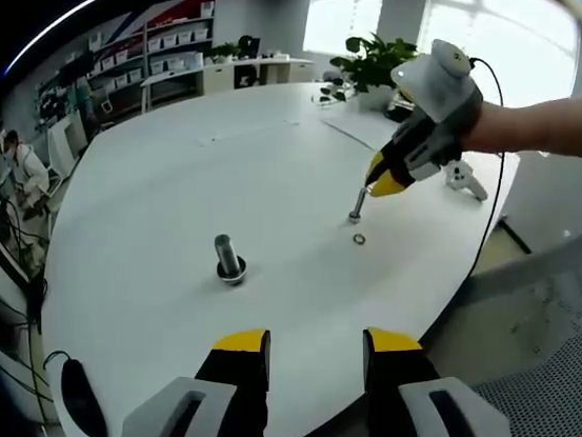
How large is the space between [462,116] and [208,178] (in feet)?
1.371

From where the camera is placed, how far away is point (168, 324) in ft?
0.703

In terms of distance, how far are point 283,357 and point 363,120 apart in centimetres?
76.6

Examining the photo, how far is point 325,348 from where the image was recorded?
0.681 feet

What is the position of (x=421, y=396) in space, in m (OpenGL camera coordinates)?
(0.040, -0.057, -0.045)

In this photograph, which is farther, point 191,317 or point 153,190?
point 153,190

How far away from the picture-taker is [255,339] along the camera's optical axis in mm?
91

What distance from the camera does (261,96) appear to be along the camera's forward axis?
88.3 cm

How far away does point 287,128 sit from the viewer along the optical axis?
0.597 metres

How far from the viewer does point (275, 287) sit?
0.259 meters

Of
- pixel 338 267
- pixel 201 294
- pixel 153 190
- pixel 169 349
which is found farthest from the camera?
pixel 153 190

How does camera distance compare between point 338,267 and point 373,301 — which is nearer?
point 373,301

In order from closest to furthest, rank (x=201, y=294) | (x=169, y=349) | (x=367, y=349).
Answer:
1. (x=367, y=349)
2. (x=169, y=349)
3. (x=201, y=294)

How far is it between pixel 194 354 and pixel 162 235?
19.2cm

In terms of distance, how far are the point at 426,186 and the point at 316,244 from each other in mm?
325

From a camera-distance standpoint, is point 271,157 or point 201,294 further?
point 271,157

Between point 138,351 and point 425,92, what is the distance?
402 millimetres

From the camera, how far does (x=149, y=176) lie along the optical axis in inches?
16.78

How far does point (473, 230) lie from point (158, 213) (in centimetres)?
61.0

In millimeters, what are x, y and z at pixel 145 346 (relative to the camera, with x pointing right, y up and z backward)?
(-177, -145, -189)

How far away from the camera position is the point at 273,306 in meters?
0.242

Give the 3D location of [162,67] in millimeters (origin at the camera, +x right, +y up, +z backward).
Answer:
(-3178, 3640, -3787)

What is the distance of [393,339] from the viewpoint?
84 millimetres
